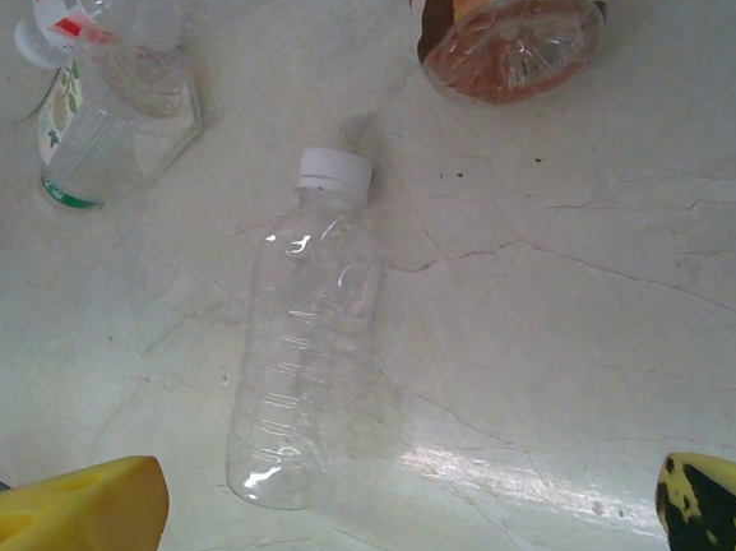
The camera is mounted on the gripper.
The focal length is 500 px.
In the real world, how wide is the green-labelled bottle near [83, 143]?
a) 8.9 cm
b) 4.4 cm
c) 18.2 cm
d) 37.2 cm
a) 8.9 cm
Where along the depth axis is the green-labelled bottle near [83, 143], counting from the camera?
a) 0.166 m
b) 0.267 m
b) 0.267 m
